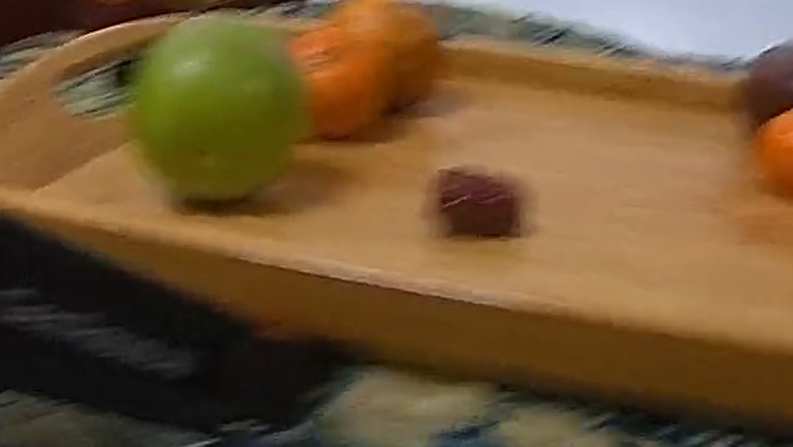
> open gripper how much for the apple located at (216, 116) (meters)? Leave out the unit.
0.054
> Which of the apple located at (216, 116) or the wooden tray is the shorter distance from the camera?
apple
